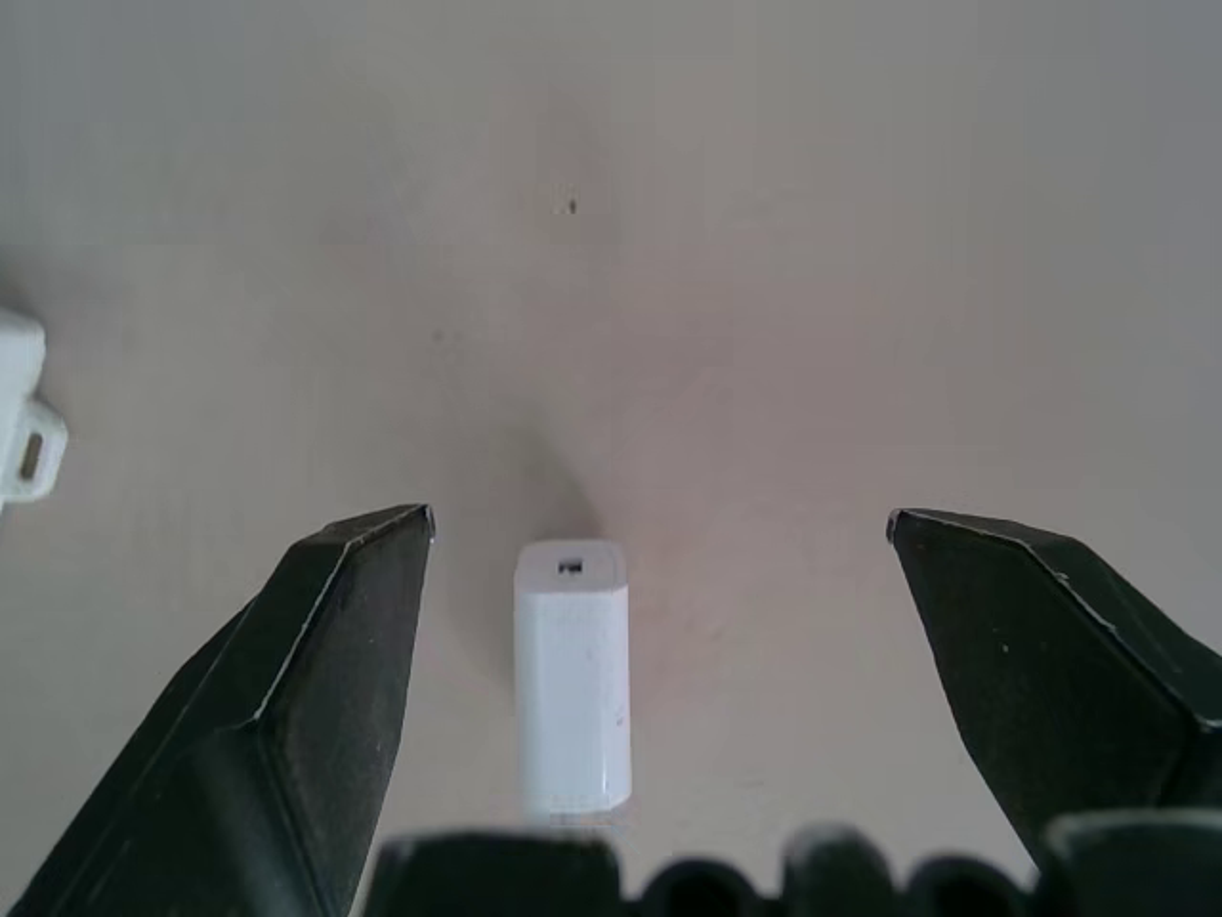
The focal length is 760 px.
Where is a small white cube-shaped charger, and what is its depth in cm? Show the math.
Pixel: (571, 673)
Edge pixels: (569, 541), (575, 818)
Size in pixels = sqrt((575 - 569)^2 + (818 - 541)^2) = 277 px
Actual size ≈ 4.9 cm
Depth = focal length * actual size / size in pixels = 760 * 4.9 / 277 = 13.4 cm
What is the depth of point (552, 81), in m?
0.145
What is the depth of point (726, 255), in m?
0.152
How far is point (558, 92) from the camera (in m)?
0.146
